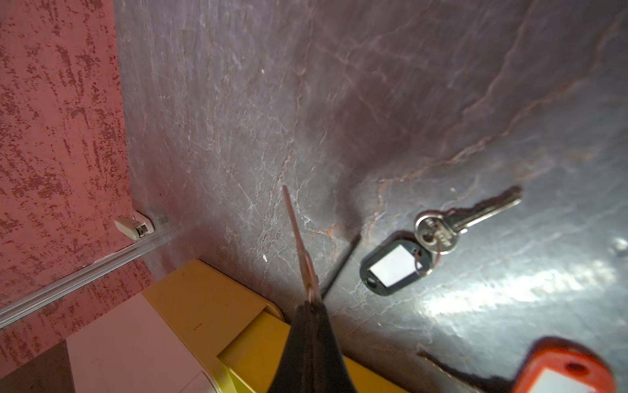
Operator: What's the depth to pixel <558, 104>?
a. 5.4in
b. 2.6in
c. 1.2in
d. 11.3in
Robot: b. 2.6in
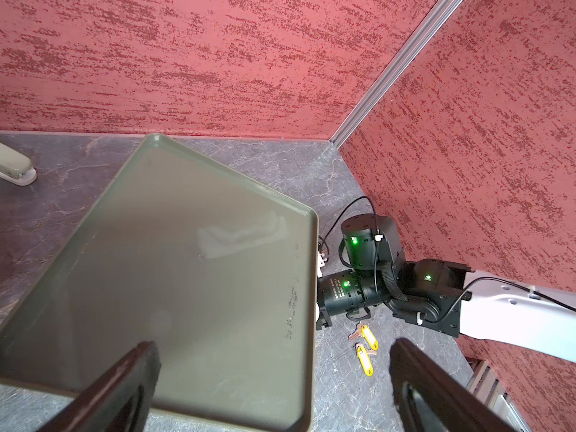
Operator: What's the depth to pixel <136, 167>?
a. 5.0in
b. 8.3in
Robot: b. 8.3in
